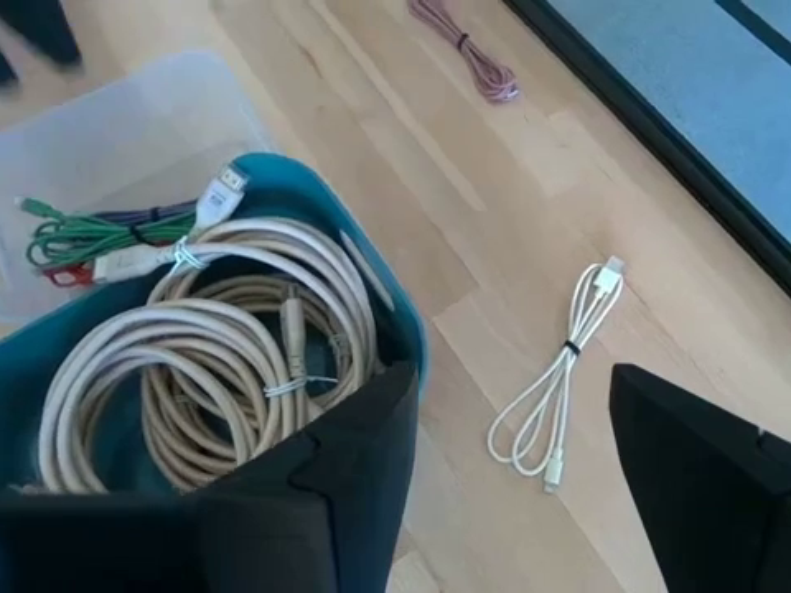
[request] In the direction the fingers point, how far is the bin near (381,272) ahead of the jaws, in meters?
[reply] 0.188
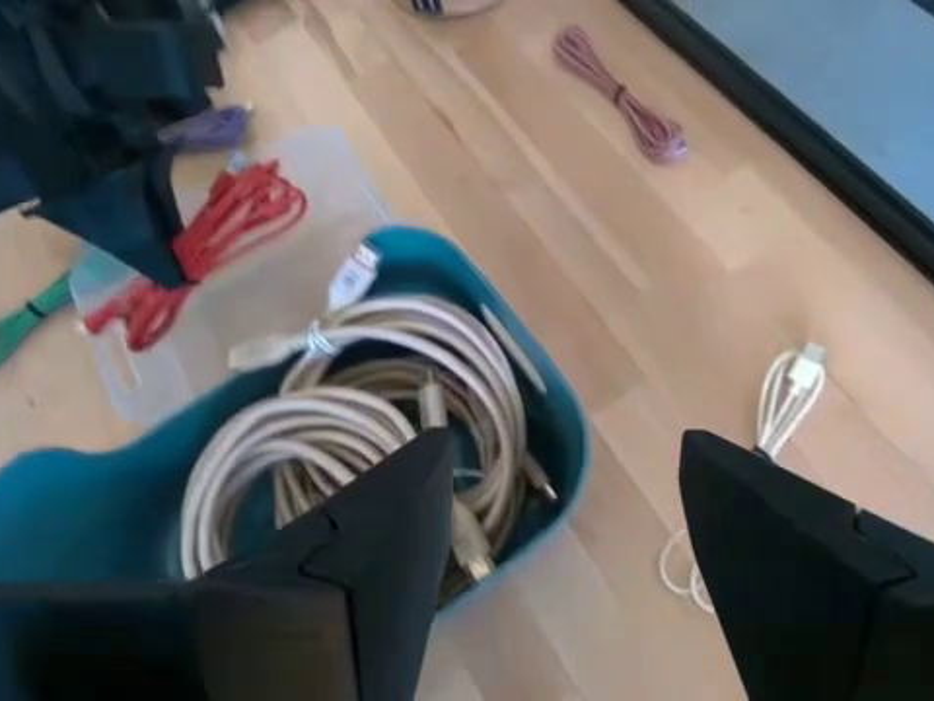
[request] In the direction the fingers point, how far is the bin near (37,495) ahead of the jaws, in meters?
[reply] 0.176
